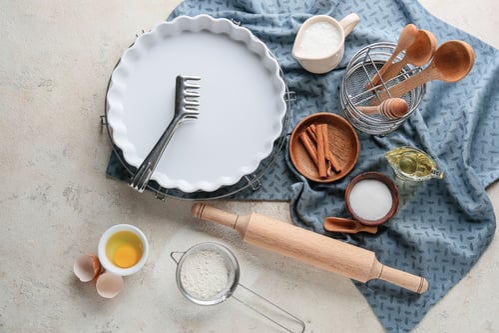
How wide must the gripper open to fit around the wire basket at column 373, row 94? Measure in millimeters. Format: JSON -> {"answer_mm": 131}
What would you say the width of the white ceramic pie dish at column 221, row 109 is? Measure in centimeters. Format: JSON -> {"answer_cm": 27.5}
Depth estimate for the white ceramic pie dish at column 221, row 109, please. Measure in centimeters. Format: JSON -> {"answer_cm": 138.9}
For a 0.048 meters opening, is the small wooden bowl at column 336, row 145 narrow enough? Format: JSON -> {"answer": false}
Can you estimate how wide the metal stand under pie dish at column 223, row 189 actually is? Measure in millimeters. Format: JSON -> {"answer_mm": 282}
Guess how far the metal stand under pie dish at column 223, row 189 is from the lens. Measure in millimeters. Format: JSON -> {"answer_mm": 1411}
